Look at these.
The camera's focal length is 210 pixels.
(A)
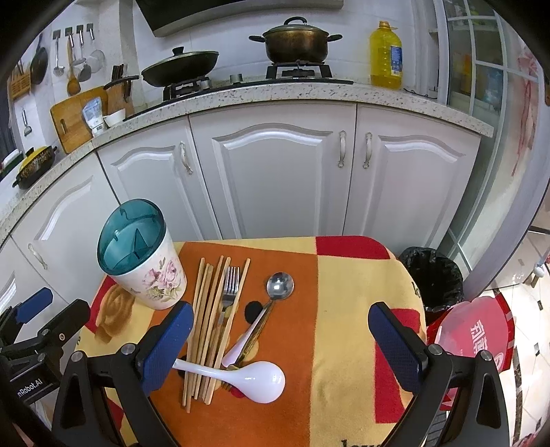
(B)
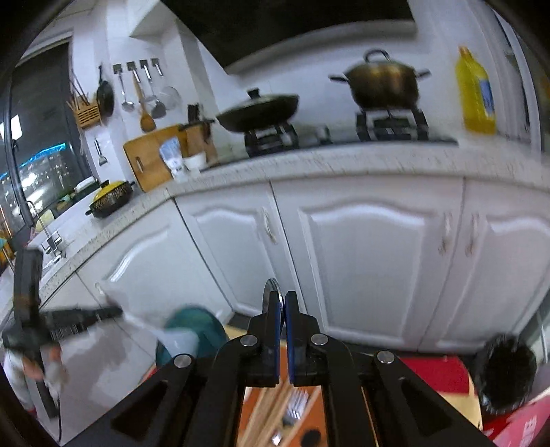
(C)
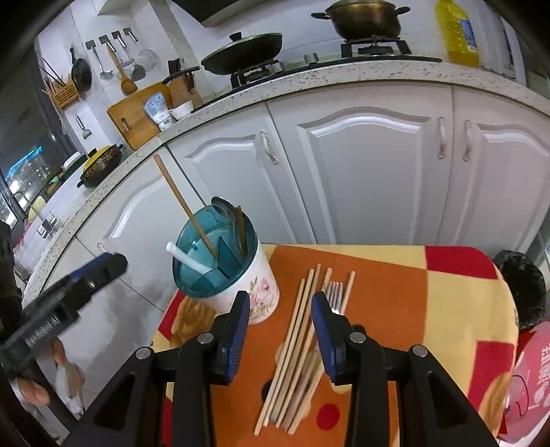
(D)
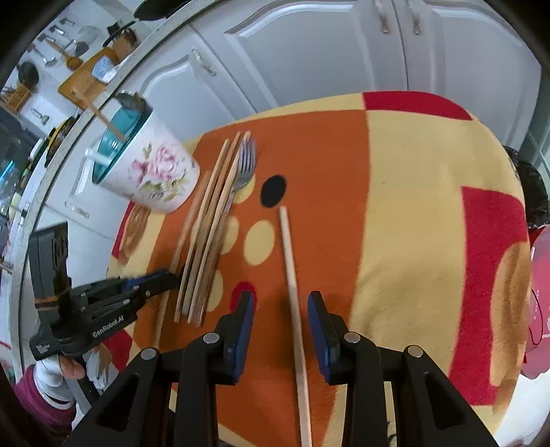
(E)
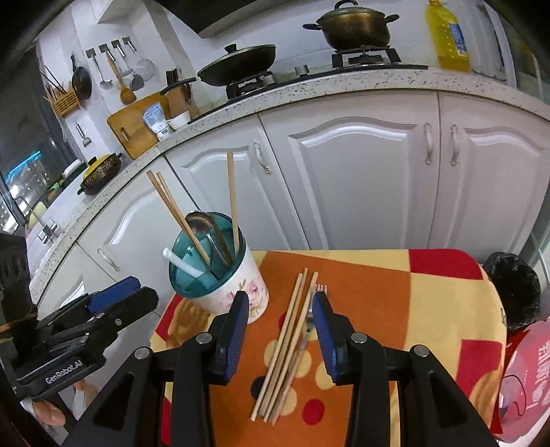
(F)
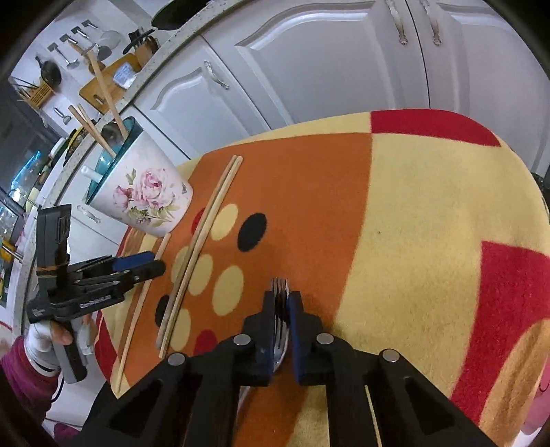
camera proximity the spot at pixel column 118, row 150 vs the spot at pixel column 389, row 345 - The spot at pixel column 389, row 345
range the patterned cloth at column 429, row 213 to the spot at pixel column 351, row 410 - 123 mm
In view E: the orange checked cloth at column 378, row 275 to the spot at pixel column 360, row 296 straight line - 44 mm
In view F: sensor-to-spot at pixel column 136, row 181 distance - 185 mm
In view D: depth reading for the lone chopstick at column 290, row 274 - 159 mm
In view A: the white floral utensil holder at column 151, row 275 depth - 243 mm
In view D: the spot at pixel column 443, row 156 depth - 135 mm
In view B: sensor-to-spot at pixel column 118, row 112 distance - 683 mm
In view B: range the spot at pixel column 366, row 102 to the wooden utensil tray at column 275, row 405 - 741 mm
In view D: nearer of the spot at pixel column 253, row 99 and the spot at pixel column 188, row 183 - The spot at pixel column 188, row 183
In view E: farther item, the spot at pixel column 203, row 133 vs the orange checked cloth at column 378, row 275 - The spot at pixel column 203, row 133
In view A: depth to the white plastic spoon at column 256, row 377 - 211 mm
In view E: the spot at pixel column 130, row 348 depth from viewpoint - 590 mm
